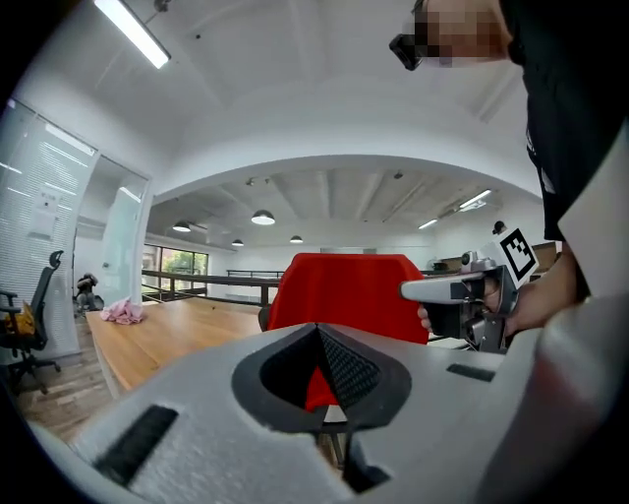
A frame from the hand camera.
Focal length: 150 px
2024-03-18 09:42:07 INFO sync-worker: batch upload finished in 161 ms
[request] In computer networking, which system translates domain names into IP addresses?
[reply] DNS (Domain Name System)
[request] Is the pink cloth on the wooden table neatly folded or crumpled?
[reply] Crumpled
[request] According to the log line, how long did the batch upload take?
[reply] 161 ms
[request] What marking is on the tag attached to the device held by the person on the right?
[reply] A blocky black-and-white pattern
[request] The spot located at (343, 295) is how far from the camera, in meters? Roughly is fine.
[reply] 0.3
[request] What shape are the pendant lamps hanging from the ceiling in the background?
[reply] They are dome-shaped.
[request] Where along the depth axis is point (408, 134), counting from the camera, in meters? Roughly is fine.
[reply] 1.3
